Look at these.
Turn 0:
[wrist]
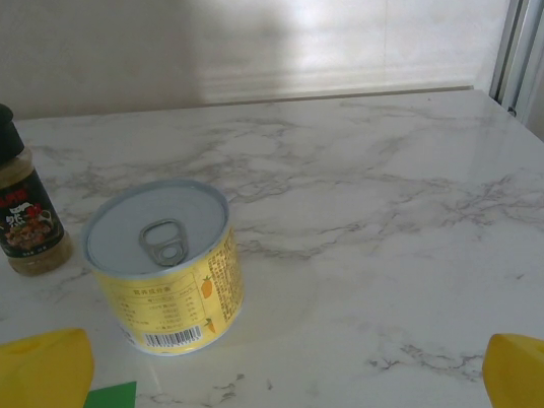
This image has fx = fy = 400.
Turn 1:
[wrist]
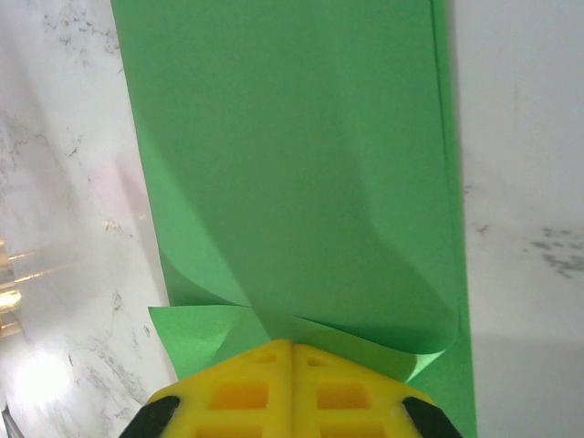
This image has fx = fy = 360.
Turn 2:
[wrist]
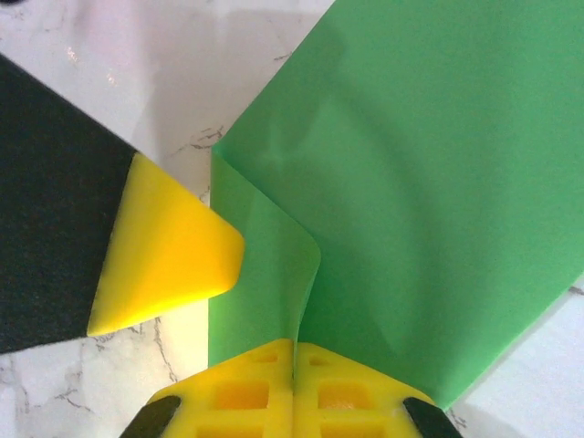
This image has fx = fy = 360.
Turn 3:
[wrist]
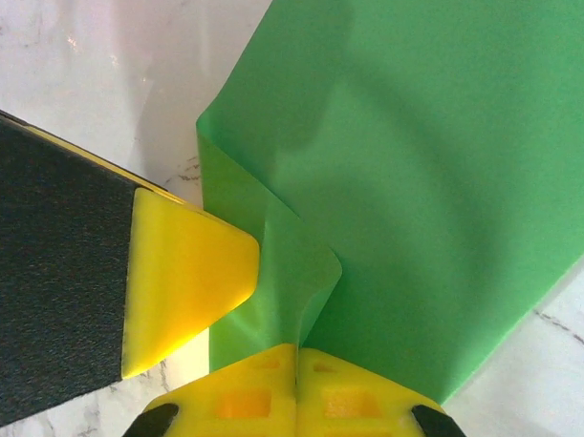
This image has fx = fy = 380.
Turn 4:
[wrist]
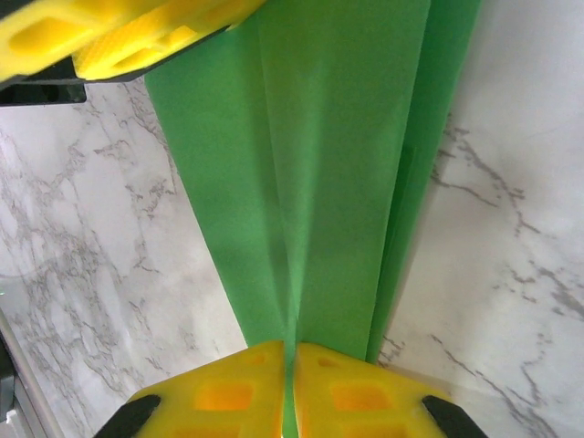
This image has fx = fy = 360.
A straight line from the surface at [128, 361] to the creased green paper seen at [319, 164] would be five inches long.
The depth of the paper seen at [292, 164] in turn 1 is three inches.
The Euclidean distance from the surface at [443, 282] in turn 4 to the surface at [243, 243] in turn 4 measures two inches.
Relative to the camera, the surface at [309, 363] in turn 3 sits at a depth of three inches.
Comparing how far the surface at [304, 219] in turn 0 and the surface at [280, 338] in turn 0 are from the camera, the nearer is the surface at [280, 338] in turn 0.
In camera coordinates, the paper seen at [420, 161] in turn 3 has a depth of three inches.
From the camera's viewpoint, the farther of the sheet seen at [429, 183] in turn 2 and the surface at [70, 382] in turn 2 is the surface at [70, 382] in turn 2.
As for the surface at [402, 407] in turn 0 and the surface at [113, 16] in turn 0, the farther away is the surface at [113, 16] in turn 0.
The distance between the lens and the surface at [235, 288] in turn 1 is four inches.
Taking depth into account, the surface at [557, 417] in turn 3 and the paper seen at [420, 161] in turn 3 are two inches apart.
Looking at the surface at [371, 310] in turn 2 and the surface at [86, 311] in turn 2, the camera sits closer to the surface at [86, 311] in turn 2.
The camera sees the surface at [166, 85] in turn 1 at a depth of four inches.
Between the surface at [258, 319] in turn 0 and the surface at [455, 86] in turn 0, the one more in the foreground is the surface at [258, 319] in turn 0.
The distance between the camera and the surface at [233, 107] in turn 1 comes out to four inches.
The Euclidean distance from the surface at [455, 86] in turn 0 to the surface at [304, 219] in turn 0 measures twelve inches.
